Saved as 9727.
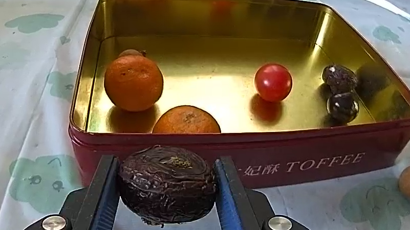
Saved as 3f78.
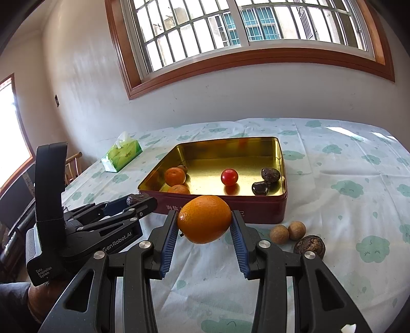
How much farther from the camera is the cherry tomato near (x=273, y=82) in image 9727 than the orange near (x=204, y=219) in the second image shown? 12.8 centimeters
